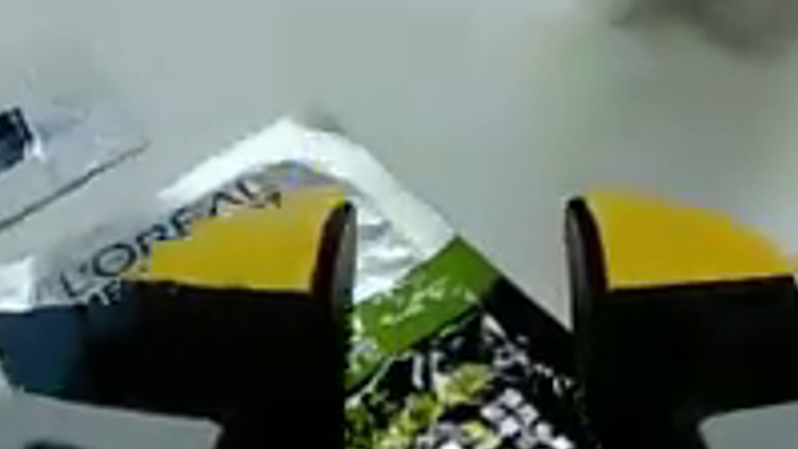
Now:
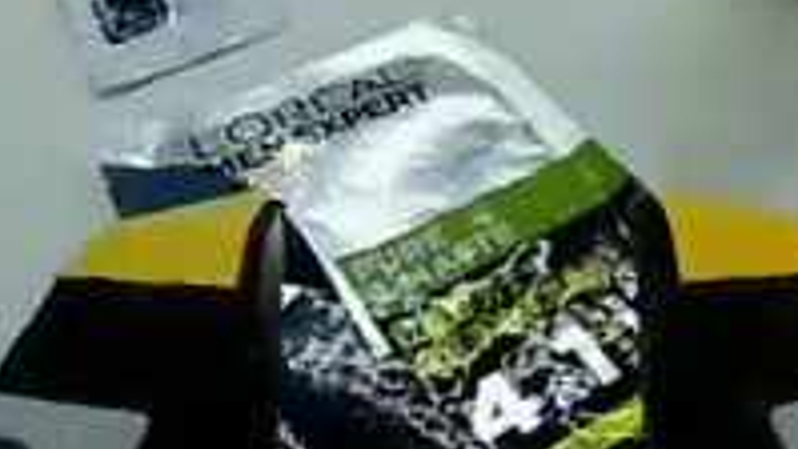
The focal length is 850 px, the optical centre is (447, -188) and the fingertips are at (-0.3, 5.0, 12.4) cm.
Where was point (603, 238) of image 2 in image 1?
[482, 336]
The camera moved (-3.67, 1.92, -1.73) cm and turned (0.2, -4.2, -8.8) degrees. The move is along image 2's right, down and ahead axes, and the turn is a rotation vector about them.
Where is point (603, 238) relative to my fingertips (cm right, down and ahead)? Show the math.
In image 1: (482, 336)
Lens distortion: too large to triangulate
Estimated depth ≈ 17.9 cm
Right of the camera ≈ 3.7 cm
Down from the camera ≈ 10.0 cm
Offset = (right, down, depth) - fingertips = (3.7, 10.0, 17.9) - (-0.3, 5.0, 12.4) = (4.0, 5.0, 5.5) cm
Between the fingers? no
